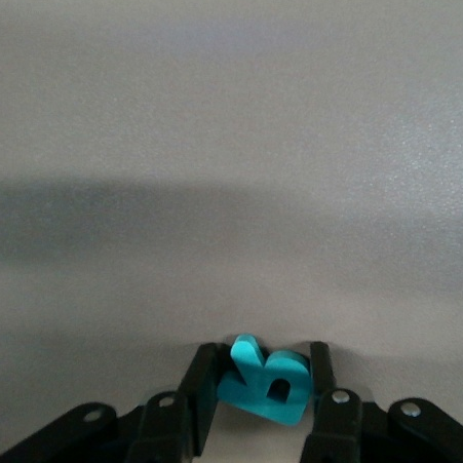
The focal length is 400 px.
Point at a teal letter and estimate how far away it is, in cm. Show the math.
Location: (260, 382)
Edge pixels: (255, 414), (279, 350)
Size in pixels = √((279 - 255)² + (414 - 350)²) = 68 px
True size ≈ 2.5 cm
Distance = focal length × true size / size in pixels = 400 × 2.5 / 68 = 14.7 cm
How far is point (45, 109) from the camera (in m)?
0.153
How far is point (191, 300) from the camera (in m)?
0.158
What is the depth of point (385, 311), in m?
0.158
